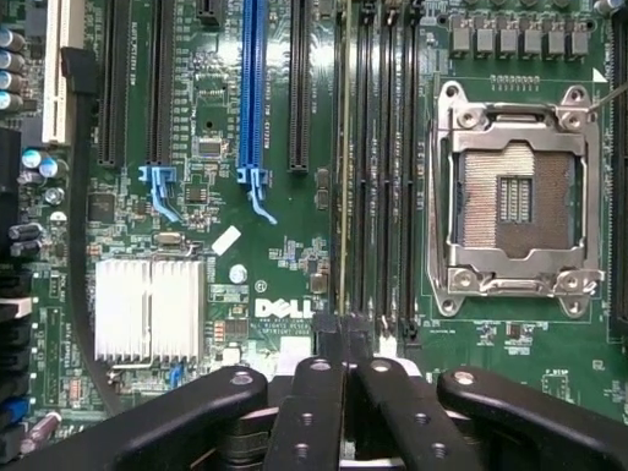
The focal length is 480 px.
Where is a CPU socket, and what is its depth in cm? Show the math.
Pixel: (512, 168)
Endpoints: (514, 294), (516, 104)
Span in pixels = √((516 - 514)² + (294 - 104)²) = 190 px
True span ≈ 8.3 cm
Distance from the camera = focal length · true span / span in pixels = 480 · 8.3 / 190 = 21.0 cm
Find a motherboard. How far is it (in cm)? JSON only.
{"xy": [344, 116], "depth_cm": 21.1}
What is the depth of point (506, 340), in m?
0.212
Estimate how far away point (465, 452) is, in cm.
7.4
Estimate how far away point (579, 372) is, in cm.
21.2
